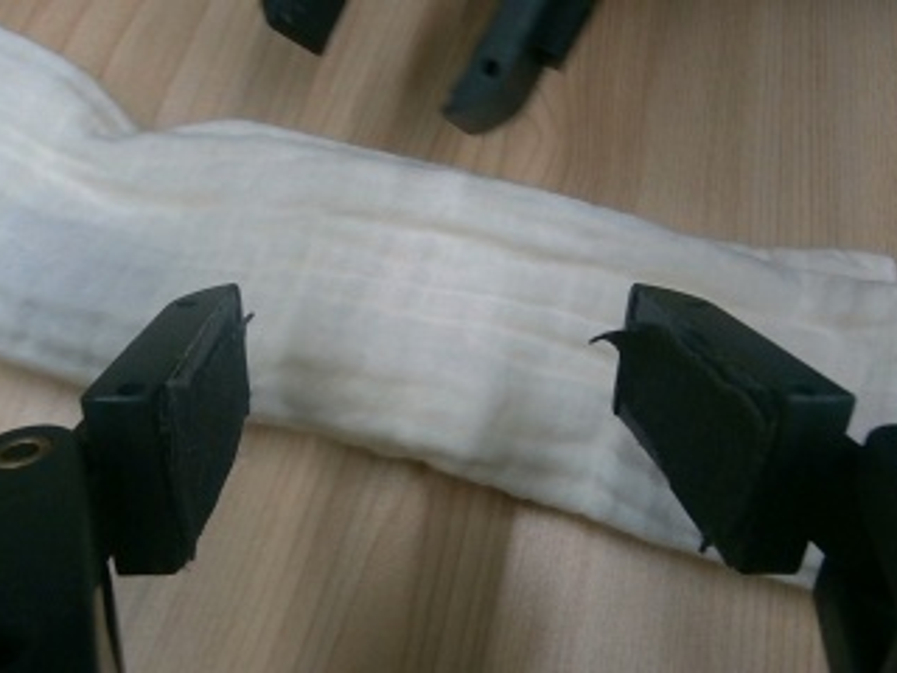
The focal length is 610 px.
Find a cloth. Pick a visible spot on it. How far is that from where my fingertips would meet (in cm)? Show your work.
Where the fingertips would meet: at (443, 347), depth ≈ 11.2 cm
Cloth: at (15, 217), depth ≈ 13.5 cm
Forward = object depth - fingertip depth = 13.5 - 11.2 = 2.3 cm
Right of the fingertips ≈ -9.3 cm
Down from the fingertips ≈ -2.9 cm
Distance = √(forward² + right² + down²) = √(2.3² + (-9.3)² + (-2.9)²) = 10.0 cm
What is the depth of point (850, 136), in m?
0.178
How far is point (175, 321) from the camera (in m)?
0.085
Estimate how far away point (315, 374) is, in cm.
13.0
